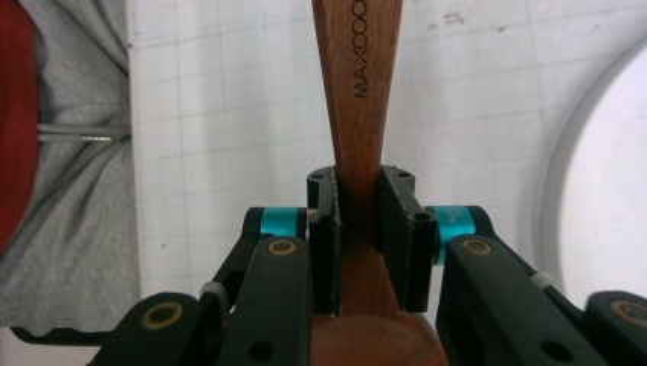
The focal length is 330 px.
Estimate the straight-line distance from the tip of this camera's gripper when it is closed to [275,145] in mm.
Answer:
60

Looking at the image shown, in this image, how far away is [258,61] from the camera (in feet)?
0.530

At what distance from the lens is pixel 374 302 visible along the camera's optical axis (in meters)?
0.095

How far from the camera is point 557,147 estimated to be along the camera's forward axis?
0.453 ft

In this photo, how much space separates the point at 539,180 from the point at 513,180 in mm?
10

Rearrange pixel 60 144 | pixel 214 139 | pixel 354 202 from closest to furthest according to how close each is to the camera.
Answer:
pixel 354 202
pixel 214 139
pixel 60 144

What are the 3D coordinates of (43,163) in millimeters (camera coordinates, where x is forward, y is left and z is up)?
(250, 213, 14)

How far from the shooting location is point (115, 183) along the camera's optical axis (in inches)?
10.45

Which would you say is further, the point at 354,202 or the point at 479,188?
the point at 479,188

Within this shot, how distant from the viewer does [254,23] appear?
0.535 feet

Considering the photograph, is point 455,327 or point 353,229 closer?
point 455,327

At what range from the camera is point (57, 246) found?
0.247 meters

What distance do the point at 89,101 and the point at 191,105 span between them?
16.6cm

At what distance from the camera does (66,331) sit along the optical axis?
0.290 metres

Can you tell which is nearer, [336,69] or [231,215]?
[336,69]

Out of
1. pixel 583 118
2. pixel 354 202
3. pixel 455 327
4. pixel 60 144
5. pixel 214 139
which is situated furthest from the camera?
pixel 60 144

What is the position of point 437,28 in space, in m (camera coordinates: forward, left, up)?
(0.150, -0.052, 0.070)

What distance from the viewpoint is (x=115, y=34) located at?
0.975ft

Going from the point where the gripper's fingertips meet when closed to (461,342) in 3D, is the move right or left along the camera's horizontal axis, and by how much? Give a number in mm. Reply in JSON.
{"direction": "right", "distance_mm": 19}

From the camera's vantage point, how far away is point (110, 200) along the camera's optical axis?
0.258 meters

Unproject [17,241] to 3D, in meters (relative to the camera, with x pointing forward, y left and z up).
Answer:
(0.253, 0.235, -0.046)

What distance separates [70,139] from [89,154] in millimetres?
20

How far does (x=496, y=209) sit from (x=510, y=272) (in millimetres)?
89

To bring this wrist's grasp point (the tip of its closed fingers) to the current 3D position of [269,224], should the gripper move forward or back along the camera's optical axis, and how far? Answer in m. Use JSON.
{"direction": "back", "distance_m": 0.033}

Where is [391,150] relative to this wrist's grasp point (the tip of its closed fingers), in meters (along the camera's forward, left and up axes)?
(0.037, -0.022, 0.021)

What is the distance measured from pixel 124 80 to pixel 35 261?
16.4 cm

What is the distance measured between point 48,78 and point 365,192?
0.982ft
